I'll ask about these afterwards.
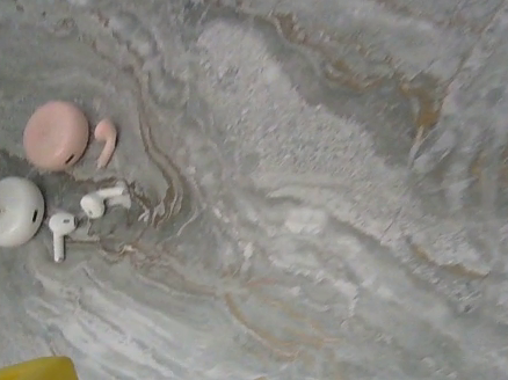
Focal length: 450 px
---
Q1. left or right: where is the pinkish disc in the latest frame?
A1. Left

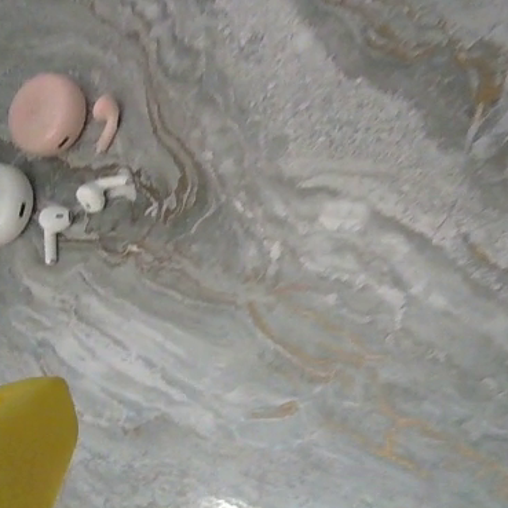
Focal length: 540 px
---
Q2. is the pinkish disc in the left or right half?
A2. Left

